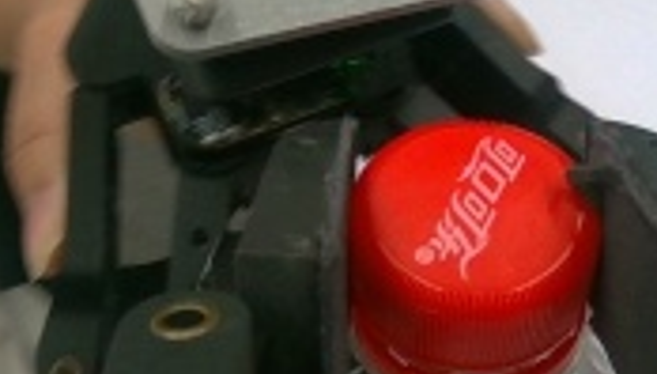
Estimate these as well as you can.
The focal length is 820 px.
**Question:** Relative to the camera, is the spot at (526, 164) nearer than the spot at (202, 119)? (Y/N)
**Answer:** Y

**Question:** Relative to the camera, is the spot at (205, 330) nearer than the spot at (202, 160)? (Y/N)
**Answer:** Y

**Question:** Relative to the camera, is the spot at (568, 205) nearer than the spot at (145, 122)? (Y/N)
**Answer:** Y

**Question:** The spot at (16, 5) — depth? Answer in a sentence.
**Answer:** In this image, the depth of the spot at (16, 5) is roughly 10.8 in.

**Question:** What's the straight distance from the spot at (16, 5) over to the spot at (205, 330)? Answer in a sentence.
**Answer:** In the real scene, the spot at (16, 5) and the spot at (205, 330) are separated by 9.3 in, point to point.

